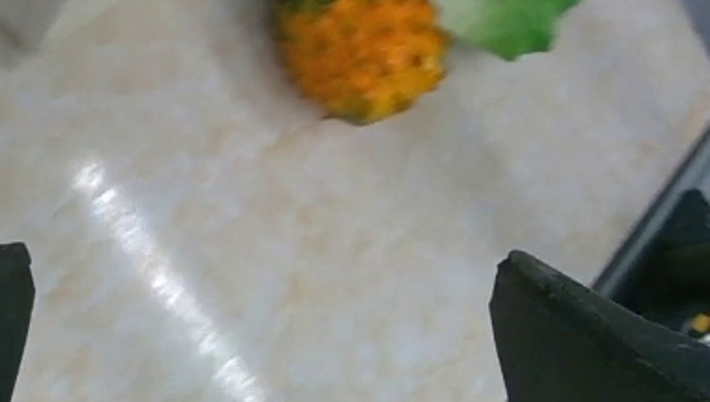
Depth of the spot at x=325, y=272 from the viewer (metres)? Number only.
0.533
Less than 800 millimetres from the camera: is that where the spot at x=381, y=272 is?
Yes
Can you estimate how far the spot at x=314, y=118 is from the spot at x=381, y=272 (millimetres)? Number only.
115
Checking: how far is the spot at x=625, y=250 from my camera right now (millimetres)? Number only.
729
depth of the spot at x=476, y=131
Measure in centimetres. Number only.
64.0
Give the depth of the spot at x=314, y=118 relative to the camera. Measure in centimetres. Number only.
54.6
